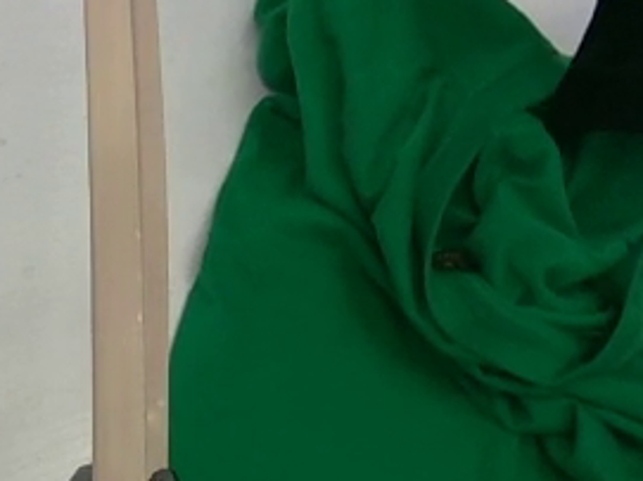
[request] The spot at (69, 95) farther than the spot at (131, 17) by?
[reply] 0.277 m
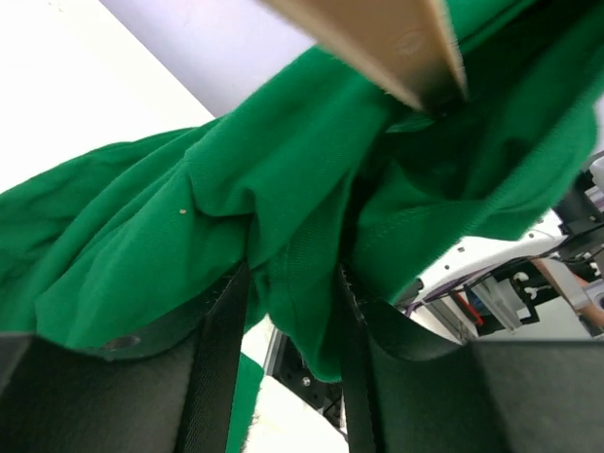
[request] The spot at (162, 104) farther than the spot at (17, 47) by?
[reply] 0.138 m
